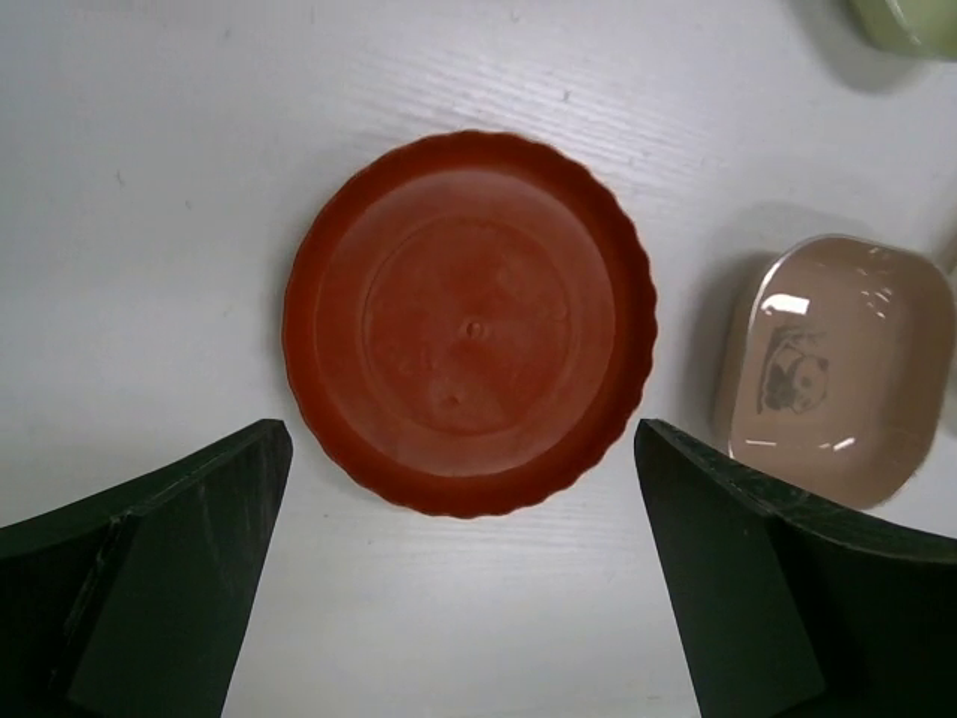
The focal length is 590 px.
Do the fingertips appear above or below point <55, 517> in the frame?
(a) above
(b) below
a
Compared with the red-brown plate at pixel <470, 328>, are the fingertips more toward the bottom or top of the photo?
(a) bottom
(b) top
a
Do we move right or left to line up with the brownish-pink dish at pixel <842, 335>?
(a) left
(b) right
b
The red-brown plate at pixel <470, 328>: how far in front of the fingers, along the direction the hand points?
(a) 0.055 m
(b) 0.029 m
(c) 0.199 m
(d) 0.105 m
d
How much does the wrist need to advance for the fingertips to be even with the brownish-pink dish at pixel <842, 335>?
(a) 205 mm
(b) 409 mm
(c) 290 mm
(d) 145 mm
d
